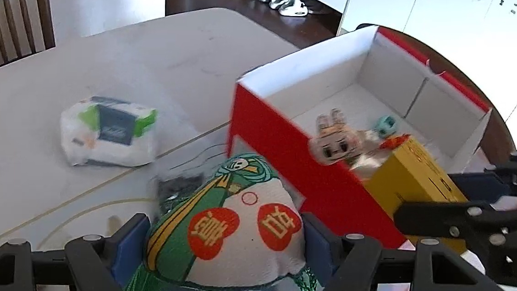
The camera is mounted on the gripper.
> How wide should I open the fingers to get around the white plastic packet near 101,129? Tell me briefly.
Maybe 2.8 inches.
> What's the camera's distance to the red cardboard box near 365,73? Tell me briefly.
Around 19.8 inches.
